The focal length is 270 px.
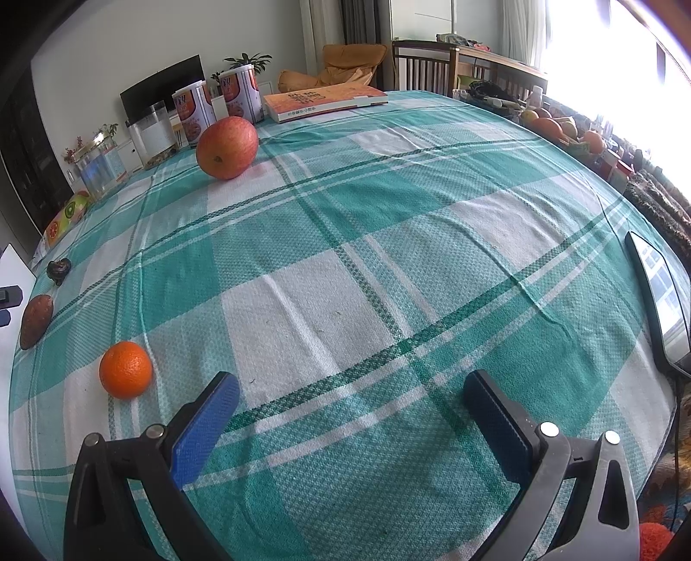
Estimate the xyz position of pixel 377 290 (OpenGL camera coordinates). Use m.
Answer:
(0.015, 0.004, -0.142)

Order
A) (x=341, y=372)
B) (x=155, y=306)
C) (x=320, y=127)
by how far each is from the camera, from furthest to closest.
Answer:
(x=320, y=127), (x=155, y=306), (x=341, y=372)

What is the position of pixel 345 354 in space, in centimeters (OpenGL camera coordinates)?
(-0.2, -2.6, -12.1)

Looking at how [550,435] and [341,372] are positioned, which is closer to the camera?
[550,435]

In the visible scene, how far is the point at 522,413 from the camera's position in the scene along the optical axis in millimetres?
68

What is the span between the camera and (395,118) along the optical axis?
32.4 centimetres

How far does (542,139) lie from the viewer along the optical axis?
0.302 metres

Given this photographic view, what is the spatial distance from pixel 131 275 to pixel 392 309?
0.686 ft

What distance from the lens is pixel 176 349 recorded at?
0.126 m

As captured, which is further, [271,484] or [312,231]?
[312,231]

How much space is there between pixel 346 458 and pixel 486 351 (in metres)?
0.080

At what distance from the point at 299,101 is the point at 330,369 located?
44.9 cm

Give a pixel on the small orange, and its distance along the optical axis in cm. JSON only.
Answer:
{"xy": [125, 370], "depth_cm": 9.6}

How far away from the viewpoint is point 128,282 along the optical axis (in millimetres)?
163

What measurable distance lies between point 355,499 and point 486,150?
13.72 inches

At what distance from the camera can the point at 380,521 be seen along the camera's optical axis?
0.075 meters

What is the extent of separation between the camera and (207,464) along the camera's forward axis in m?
0.088

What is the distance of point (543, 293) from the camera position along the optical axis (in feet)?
0.428
